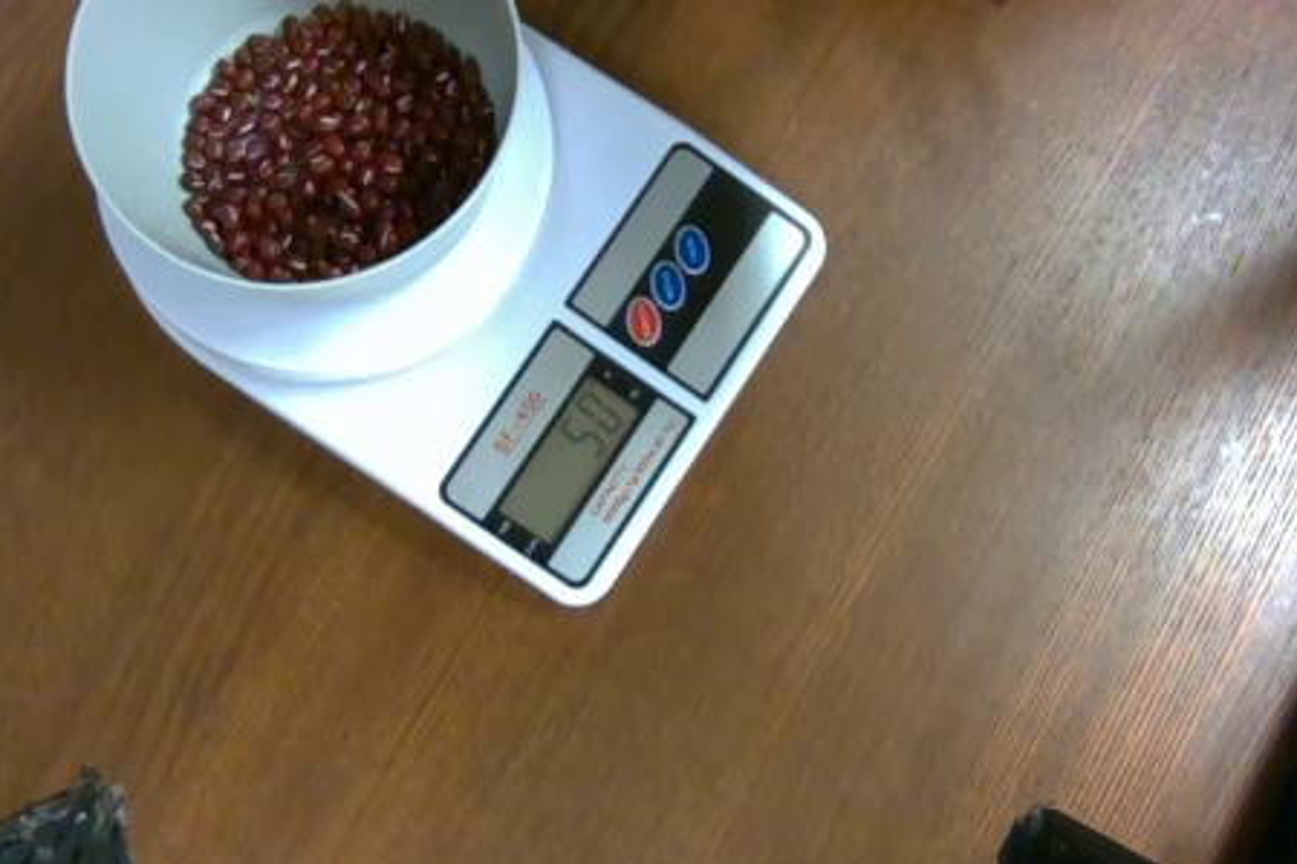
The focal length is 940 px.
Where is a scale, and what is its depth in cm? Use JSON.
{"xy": [521, 388], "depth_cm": 29.9}
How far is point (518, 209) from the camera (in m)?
0.293
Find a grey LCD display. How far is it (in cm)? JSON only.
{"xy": [579, 449], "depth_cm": 30.0}
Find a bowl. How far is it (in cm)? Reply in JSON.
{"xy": [148, 44], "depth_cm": 27.0}
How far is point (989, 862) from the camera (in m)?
0.304
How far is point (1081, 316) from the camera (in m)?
0.324
